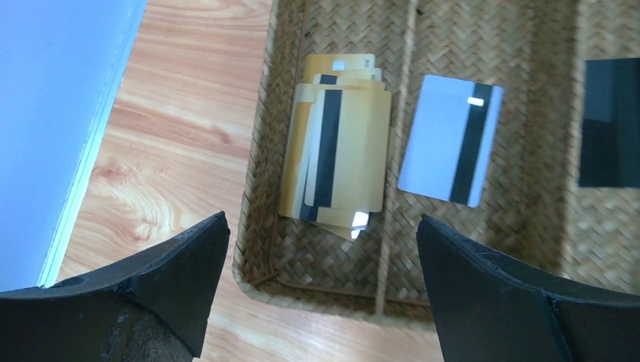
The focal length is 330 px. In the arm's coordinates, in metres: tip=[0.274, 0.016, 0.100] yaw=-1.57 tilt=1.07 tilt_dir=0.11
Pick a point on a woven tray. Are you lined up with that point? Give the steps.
Woven tray: at (516, 44)
Spot straight below the gripper: (345, 229)
Offset right in the picture: about 0.120 m
Offset up in the picture: about 0.127 m
Picture right, in the arm's axes = (cos(yaw), sin(yaw)) = (cos(-1.57), sin(-1.57)) = (0.001, -1.000)
Picture up, in the arm's axes = (-sin(yaw), cos(yaw)) = (1.000, 0.001)
Move = offset right * picture right + offset up * picture up = 0.120 * (0.001, -1.000) + 0.127 * (1.000, 0.001) = (0.127, -0.120) m
New position = tip + move = (0.274, 0.016) + (0.127, -0.120) = (0.401, -0.104) m
Distance to move = sqrt(0.127^2 + (-0.120)^2) = 0.175 m
Lined up (within 0.02 m)? 0.175 >= 0.02, so no
